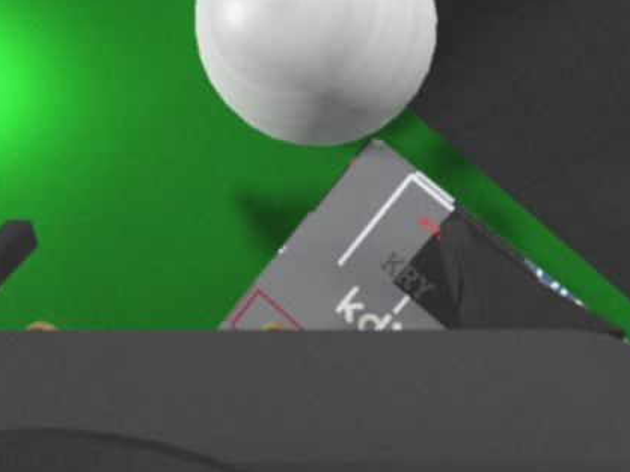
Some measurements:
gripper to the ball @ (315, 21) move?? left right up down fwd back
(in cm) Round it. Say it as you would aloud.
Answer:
two centimetres to the right, five centimetres up, one centimetre forward
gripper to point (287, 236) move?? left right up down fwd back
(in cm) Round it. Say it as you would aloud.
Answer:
one centimetre to the right, three centimetres down, five centimetres forward
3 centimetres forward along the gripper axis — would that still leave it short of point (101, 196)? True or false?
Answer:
true
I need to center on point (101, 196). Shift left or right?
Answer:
left
